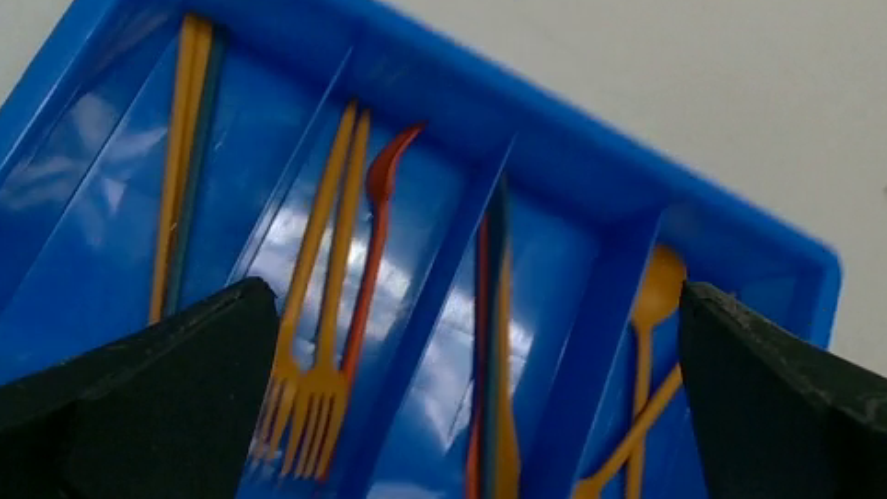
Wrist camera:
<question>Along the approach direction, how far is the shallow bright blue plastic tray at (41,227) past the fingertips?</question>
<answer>About 4 in, forward only.</answer>
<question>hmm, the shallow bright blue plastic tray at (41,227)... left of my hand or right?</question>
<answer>Left, judging by the image.</answer>
